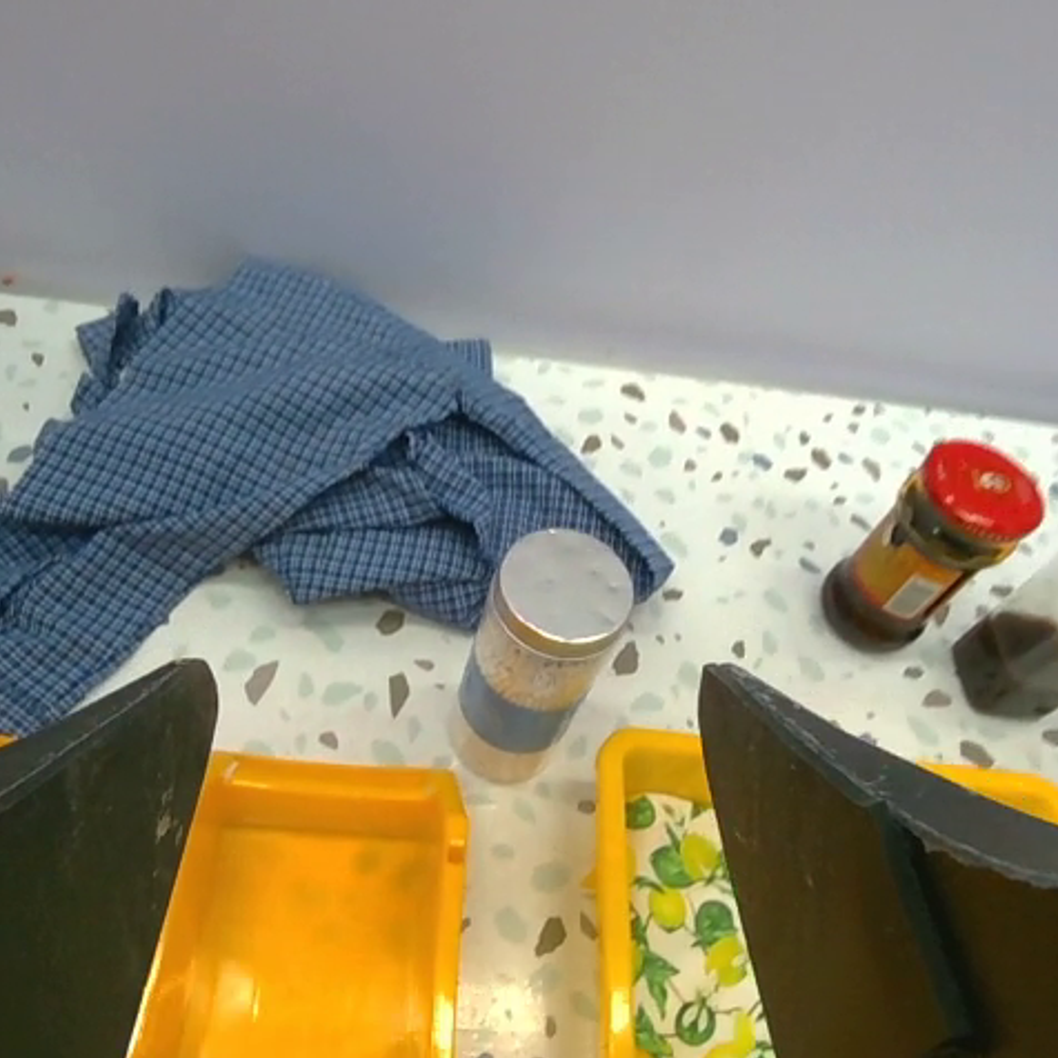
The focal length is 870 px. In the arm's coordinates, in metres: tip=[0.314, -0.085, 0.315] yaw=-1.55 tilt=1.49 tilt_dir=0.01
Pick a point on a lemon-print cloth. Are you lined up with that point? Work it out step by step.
Lemon-print cloth: pixel (699, 1012)
Going straight down, the gripper lands at: (380, 999)
Gap right in the image: about 0.143 m
Gap up in the image: about -0.005 m
Image right, in the arm's axes = (cos(yaw), sin(yaw)) = (cos(-1.55), sin(-1.55)) = (0.021, -1.000)
Image up, in the arm's axes = (-sin(yaw), cos(yaw)) = (1.000, 0.021)
Move = gap right * image right + gap up * image up = 0.143 * (0.021, -1.000) + (-0.005) * (1.000, 0.021) = (-0.002, -0.143) m
Target = tip + move = (0.314, -0.085) + (-0.002, -0.143) = (0.312, -0.228) m
Distance to move = sqrt((-0.002)^2 + (-0.143)^2) = 0.143 m
Lined up (within 0.02 m)? 0.143 >= 0.02, so no
